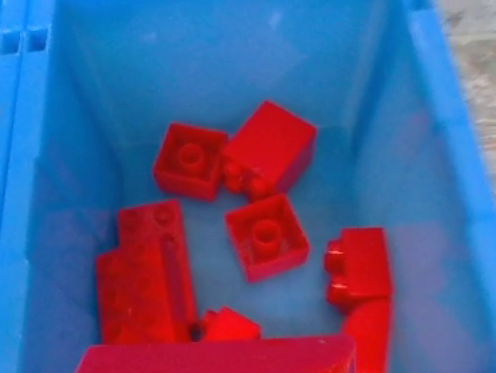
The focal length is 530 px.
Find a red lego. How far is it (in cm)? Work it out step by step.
Location: (267, 154)
Endpoints: (242, 192), (293, 116)
Span in the image = √((293 − 242)² + (192 − 116)²) = 92 px
Actual span ≈ 4.5 cm
Depth = focal length × actual span ÷ span in the image = 530 × 4.5 ÷ 92 = 25.9 cm
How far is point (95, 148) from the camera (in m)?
0.245
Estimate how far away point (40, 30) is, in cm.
20.0
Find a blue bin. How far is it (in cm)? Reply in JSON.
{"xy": [323, 30], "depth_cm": 23.0}
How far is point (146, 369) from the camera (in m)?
0.081
